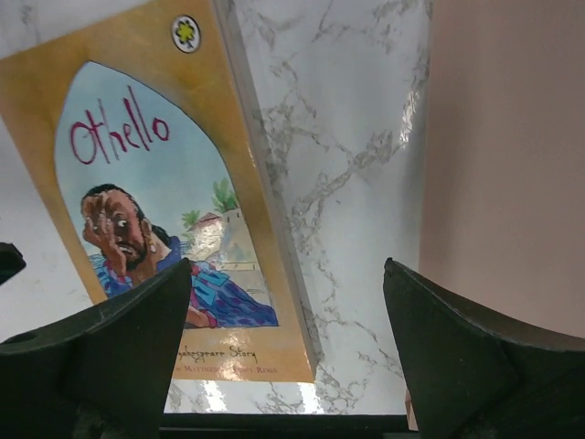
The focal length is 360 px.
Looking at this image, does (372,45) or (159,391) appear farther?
(372,45)

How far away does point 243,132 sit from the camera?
0.506 ft

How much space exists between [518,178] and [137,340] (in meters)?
0.150

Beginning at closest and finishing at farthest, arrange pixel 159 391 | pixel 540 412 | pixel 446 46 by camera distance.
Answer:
pixel 540 412 → pixel 159 391 → pixel 446 46

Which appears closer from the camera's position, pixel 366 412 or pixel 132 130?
pixel 132 130

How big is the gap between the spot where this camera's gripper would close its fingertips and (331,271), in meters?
0.042

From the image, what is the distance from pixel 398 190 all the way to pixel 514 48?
67 mm

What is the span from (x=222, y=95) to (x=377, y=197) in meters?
0.082

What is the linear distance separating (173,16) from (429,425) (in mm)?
169

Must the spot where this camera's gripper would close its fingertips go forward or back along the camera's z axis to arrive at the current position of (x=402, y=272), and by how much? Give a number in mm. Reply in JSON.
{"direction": "back", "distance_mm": 24}

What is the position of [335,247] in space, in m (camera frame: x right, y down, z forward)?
(0.022, 0.013, 0.178)

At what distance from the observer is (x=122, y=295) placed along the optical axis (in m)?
0.105

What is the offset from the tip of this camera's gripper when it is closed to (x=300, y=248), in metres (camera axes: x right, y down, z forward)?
(0.007, -0.006, 0.033)

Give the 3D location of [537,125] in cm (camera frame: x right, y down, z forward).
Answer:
(9.4, -3.6, 13.4)

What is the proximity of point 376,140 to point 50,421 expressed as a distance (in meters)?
0.141

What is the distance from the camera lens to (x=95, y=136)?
0.175 metres

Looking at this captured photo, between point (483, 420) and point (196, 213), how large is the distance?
143 millimetres

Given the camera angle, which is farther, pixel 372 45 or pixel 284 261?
pixel 284 261

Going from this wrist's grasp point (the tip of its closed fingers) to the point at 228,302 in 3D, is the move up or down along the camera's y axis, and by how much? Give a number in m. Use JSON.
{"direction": "down", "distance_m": 0.024}

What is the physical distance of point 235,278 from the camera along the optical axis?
0.610 ft

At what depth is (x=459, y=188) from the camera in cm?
15.2

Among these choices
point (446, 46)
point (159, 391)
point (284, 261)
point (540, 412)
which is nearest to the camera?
point (540, 412)

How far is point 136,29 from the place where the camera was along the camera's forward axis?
0.147 meters

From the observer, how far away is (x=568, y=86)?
0.128 meters

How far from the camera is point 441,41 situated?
13.5cm

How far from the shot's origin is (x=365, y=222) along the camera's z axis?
170 mm

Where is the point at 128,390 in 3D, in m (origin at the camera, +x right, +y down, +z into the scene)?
(-0.042, 0.044, 0.091)
